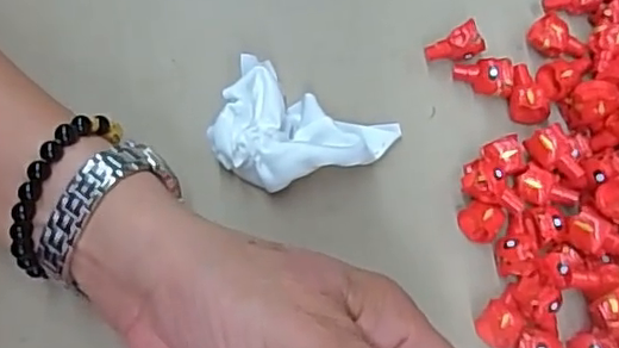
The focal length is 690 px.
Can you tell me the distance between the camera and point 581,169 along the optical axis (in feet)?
0.949

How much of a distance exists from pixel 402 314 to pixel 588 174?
0.113 metres

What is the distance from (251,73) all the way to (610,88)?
0.150m

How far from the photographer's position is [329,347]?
211mm

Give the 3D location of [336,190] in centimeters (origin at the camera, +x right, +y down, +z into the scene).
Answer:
(1.1, 0.7, 30.3)

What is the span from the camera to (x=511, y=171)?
11.63 inches

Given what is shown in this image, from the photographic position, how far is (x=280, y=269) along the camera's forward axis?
8.69 inches

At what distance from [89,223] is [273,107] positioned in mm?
88

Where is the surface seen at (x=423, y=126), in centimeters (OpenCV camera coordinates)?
(5.0, -2.1, 30.8)

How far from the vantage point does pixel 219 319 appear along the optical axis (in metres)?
0.213

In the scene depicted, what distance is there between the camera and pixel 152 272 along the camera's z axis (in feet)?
0.736

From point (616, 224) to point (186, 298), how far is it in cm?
17.2

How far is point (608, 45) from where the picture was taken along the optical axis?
1.011ft

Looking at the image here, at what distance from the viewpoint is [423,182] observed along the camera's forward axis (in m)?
0.303

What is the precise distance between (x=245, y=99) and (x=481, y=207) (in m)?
0.107

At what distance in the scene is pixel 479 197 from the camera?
0.945ft

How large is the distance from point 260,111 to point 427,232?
89 millimetres

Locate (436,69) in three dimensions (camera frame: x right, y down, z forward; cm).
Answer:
(5.7, -4.8, 31.3)
